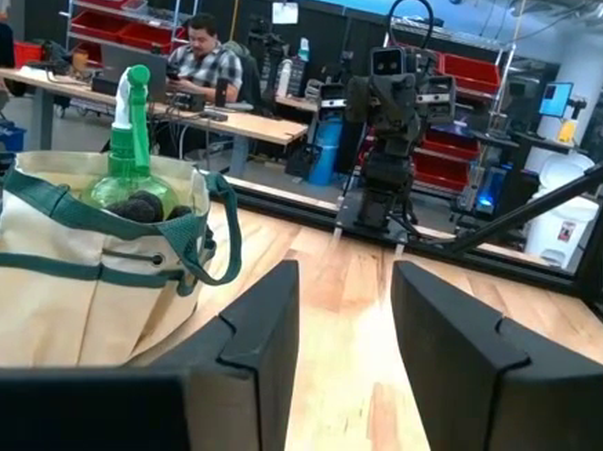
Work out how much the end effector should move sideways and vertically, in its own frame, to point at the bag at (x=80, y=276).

0.155 metres to the left, then 0.083 metres down.

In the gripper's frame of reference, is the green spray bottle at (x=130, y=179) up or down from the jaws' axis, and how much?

0.049 metres down.

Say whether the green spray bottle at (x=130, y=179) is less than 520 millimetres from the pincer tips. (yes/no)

Yes.

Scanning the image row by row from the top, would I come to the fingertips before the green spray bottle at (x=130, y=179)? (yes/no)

No.

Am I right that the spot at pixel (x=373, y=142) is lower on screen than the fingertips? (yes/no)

No.

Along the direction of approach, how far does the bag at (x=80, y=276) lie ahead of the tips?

About 0.153 metres.

